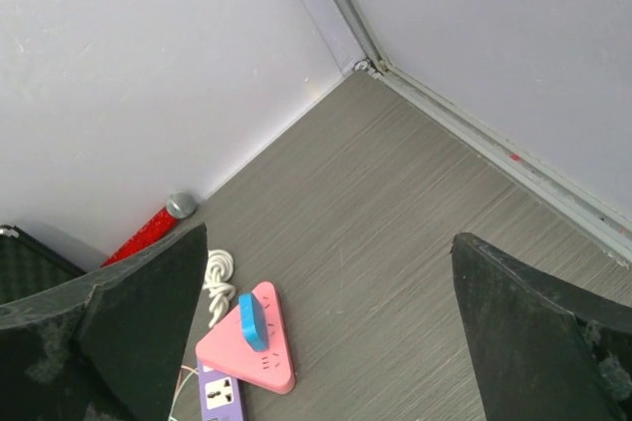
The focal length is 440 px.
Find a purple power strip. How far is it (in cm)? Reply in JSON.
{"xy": [214, 381], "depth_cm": 56.5}
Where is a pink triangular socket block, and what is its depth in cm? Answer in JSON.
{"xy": [226, 353], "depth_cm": 55.8}
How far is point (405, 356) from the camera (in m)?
0.506
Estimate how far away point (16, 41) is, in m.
0.592
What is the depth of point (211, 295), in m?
0.703
